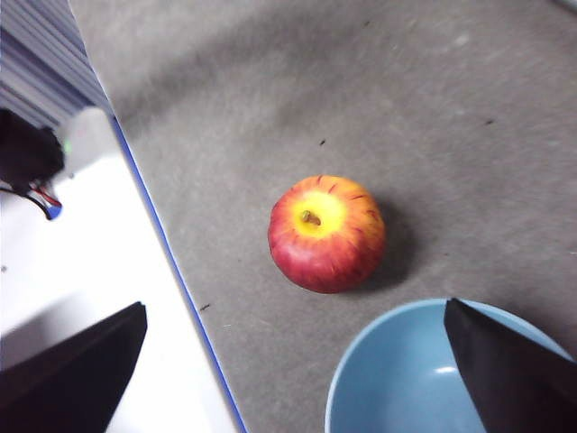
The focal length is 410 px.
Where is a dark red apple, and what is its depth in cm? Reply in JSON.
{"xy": [326, 233], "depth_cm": 23.3}
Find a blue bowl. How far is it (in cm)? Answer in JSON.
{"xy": [397, 379], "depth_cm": 23.4}
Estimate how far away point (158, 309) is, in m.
0.320
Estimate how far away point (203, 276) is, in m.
0.319
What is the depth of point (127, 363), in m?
0.112
